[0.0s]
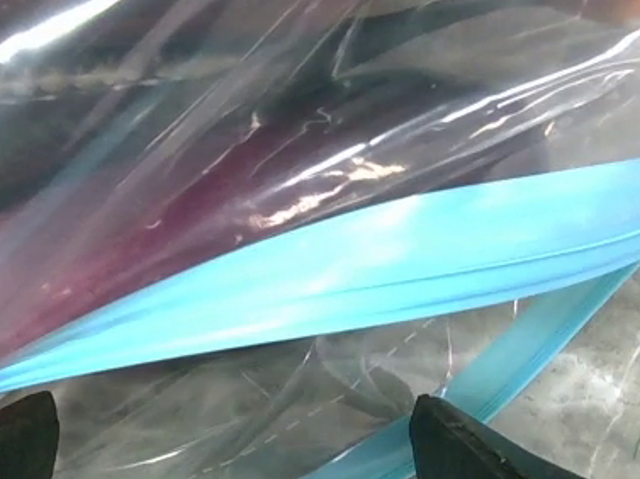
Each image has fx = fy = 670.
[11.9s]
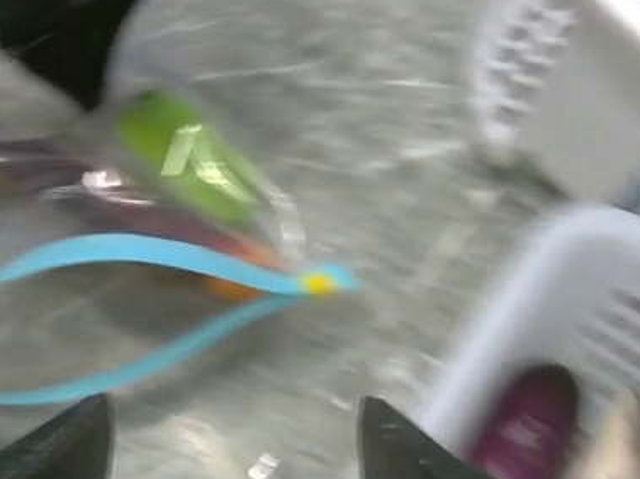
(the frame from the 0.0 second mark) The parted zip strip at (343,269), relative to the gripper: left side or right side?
right

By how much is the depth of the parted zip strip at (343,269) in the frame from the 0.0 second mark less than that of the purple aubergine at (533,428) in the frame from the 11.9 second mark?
17.5 cm

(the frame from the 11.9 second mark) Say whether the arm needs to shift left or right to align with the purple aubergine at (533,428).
right

